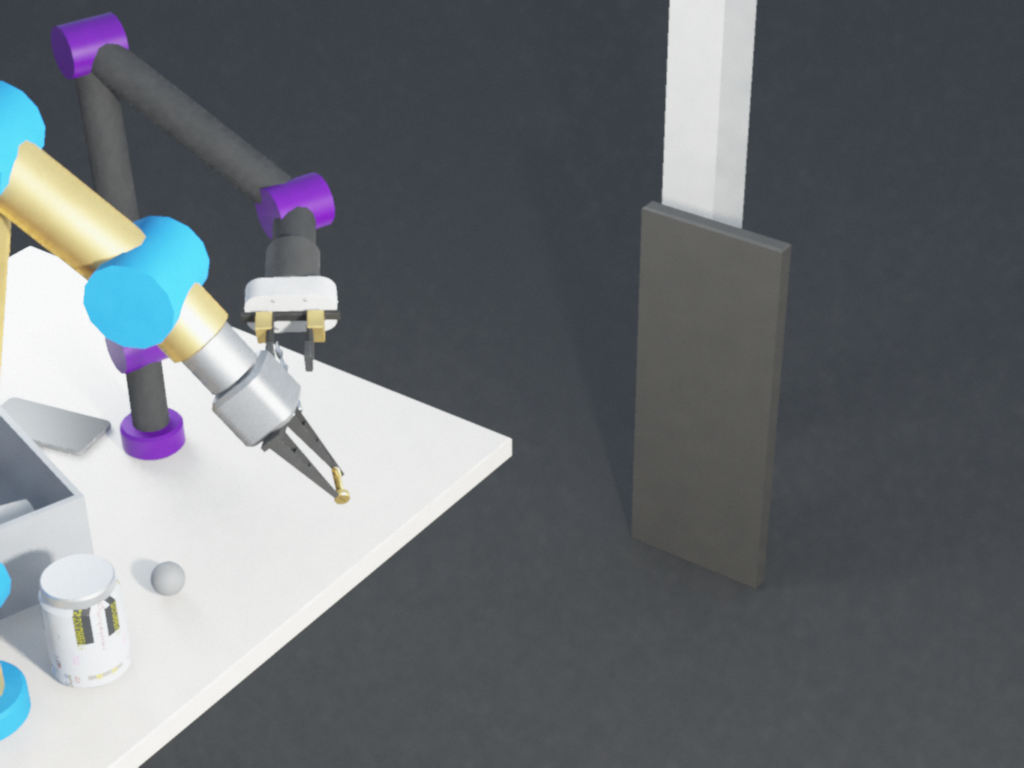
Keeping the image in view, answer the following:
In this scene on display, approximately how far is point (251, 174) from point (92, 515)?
0.495 meters

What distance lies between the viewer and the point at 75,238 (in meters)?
1.633

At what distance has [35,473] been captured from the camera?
2.255 meters

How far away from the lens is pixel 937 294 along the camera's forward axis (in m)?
4.411

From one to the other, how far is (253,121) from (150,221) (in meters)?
3.591

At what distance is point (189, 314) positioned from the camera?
1.665 meters

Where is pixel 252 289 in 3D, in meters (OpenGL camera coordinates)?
(-0.276, 0.101, -2.024)

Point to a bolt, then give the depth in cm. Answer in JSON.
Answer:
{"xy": [339, 487], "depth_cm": 175.1}

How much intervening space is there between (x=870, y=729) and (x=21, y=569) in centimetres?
162.5

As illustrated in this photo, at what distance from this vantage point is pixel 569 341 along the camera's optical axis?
4256 millimetres

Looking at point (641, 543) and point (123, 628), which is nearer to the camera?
point (123, 628)

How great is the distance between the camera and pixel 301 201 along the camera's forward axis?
2.112 meters

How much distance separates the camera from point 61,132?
5166 millimetres

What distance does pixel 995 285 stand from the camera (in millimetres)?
4442

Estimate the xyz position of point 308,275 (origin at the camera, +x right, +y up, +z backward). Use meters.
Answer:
(-0.219, 0.117, -2.044)

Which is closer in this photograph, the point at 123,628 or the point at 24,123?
the point at 24,123

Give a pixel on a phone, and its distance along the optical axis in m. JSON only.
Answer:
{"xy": [56, 426], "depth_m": 2.468}

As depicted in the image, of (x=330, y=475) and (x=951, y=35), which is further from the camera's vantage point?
(x=951, y=35)

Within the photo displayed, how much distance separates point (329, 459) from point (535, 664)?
166.6cm
